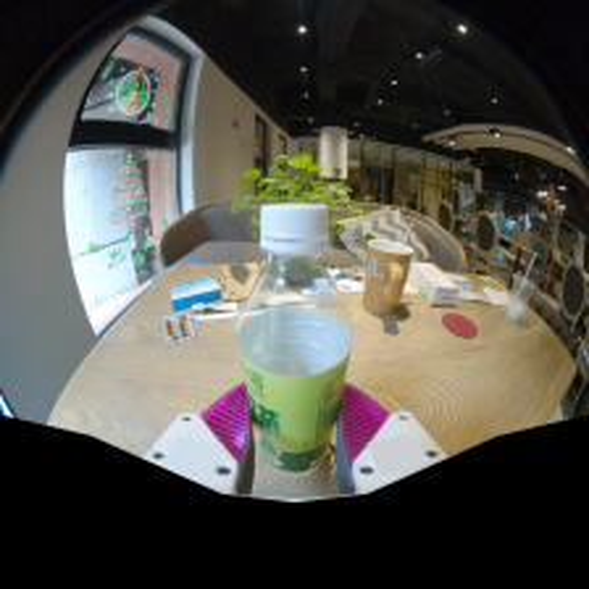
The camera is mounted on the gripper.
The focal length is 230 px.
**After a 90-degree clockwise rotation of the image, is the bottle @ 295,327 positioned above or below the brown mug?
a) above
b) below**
a

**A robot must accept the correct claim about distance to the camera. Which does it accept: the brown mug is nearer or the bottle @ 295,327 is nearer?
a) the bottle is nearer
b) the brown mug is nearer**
a

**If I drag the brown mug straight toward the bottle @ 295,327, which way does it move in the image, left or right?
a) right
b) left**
b

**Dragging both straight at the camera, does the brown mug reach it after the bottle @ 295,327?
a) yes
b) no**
a

